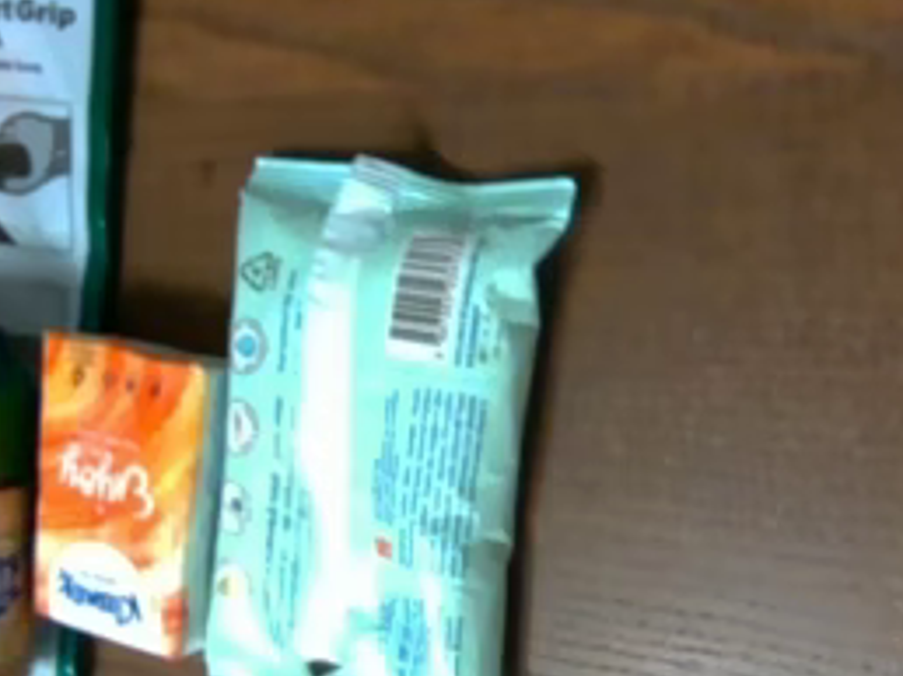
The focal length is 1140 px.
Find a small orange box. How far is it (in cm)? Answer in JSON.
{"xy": [127, 397], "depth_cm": 27.3}
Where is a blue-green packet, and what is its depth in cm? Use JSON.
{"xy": [386, 257], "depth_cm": 24.8}
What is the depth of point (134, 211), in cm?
30.3
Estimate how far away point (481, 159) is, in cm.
25.9
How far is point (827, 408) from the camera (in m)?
0.232
